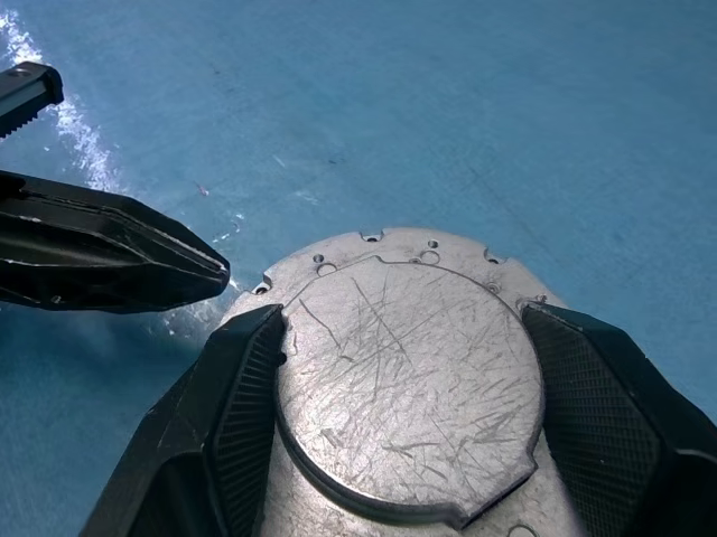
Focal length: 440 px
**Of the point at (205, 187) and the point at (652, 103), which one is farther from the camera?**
The point at (652, 103).

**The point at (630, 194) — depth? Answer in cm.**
About 17.9 centimeters.

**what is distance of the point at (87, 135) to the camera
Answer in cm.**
About 19.5 centimeters.

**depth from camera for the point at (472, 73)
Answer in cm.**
About 22.5 centimeters.

